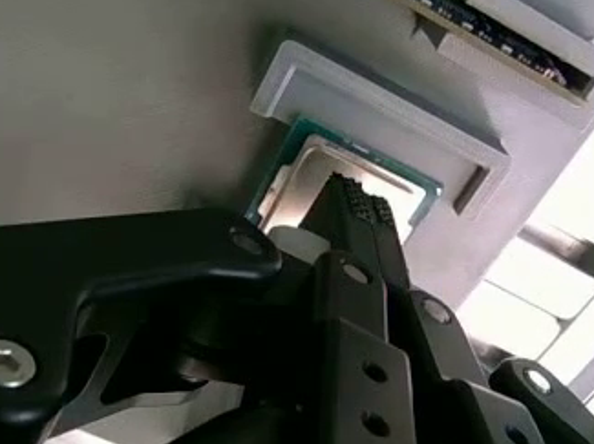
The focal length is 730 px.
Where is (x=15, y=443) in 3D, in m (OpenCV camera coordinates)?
(-0.028, 0.022, 0.069)

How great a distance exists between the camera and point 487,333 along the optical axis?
8.12 inches

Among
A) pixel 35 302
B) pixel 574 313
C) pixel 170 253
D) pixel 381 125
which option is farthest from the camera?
pixel 574 313

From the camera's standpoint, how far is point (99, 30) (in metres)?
0.164

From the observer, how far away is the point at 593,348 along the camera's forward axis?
0.681 ft

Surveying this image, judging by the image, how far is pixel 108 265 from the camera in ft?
0.310

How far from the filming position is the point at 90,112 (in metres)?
0.172

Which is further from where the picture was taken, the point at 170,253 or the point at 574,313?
the point at 574,313

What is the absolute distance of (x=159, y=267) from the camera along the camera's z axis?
99 mm

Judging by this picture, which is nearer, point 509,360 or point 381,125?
point 509,360

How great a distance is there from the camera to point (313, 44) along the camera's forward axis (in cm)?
16.4

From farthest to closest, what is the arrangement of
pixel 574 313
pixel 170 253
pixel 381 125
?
pixel 574 313 → pixel 381 125 → pixel 170 253

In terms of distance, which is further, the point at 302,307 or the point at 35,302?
the point at 302,307

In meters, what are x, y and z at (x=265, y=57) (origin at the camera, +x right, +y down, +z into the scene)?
(-0.007, -0.037, 0.165)

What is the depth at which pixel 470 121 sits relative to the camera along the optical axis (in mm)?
170

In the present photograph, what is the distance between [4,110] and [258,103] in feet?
0.205

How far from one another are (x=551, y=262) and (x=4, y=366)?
0.158 meters

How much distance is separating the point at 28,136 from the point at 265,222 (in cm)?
6.1

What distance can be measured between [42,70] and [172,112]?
3.1cm

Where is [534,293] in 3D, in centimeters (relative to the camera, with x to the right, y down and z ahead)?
(6.6, 2.0, 20.0)

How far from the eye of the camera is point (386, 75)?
0.546 ft

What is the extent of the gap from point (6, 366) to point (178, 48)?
0.352ft
